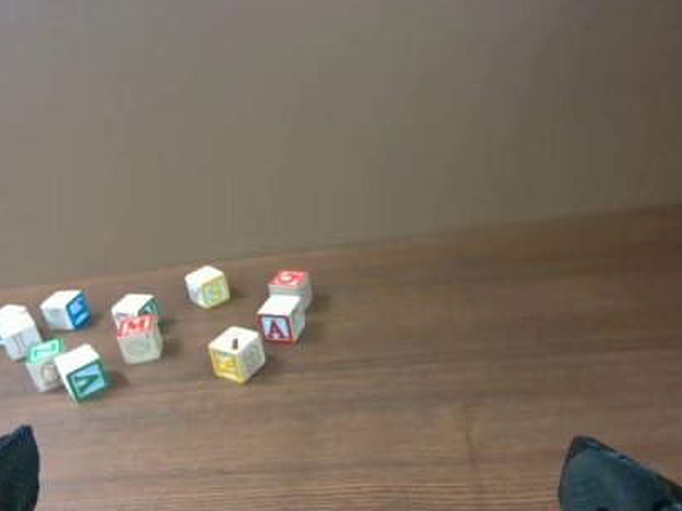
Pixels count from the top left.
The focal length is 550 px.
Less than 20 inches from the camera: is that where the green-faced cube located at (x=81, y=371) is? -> yes
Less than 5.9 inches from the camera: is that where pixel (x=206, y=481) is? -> no
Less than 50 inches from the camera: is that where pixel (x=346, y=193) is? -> yes
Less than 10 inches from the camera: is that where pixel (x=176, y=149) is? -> no
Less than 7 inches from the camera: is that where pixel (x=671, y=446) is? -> no
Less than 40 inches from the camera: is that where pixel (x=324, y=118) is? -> yes
